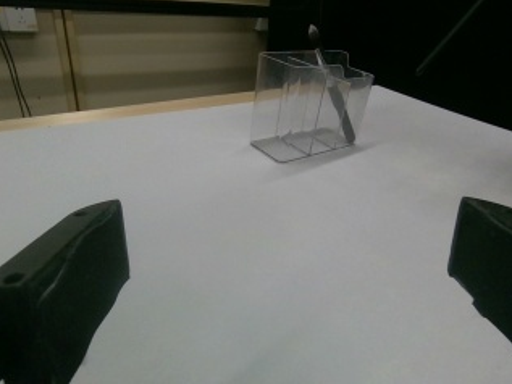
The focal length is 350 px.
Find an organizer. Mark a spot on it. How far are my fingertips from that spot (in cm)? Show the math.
Where the fingertips would meet: at (284, 213), depth ≈ 11.4 cm
Organizer: at (312, 89), depth ≈ 34.1 cm
Forward = object depth − fingertip depth = 34.1 − 11.4 = 22.7 cm
Right of the fingertips ≈ 4.7 cm
Down from the fingertips ≈ -10.6 cm
Distance = √(forward² + right² + down²) = √(22.7² + 4.7² + (-10.6)²) = 25.5 cm
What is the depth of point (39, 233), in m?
0.240
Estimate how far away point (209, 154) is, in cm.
36.9
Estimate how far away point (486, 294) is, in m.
0.080
